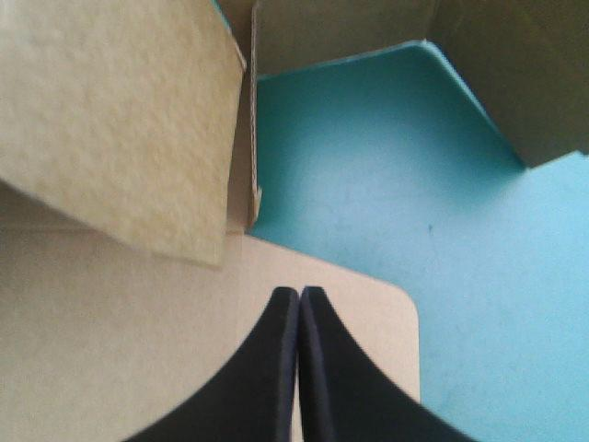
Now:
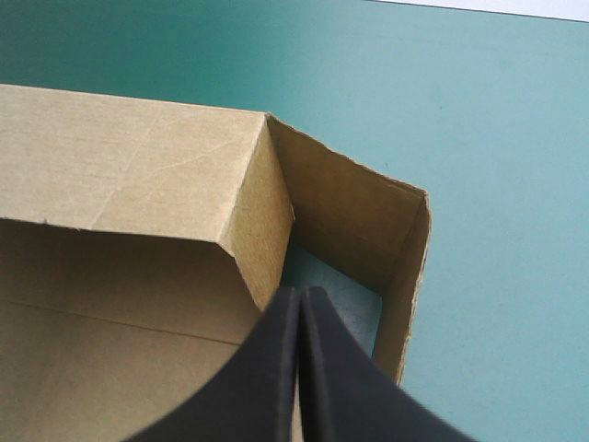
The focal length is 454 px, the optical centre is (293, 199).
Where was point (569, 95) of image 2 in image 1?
out of view
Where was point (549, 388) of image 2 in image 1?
out of view
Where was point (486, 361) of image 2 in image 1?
out of view
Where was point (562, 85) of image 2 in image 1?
out of view
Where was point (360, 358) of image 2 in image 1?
on the gripper
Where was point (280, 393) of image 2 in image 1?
on the gripper
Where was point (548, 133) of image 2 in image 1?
out of view
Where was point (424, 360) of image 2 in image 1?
out of view
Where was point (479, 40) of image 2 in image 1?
out of view
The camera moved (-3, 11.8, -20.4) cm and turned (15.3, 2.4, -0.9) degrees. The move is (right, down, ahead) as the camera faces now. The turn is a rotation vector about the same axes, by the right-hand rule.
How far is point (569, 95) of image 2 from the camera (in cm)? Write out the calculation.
In image 1: out of view, so can't triangulate
Depth by eye ≈ 47.4 cm
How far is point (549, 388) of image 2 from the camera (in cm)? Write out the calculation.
In image 1: out of view, so can't triangulate
Depth by eye ≈ 36.2 cm
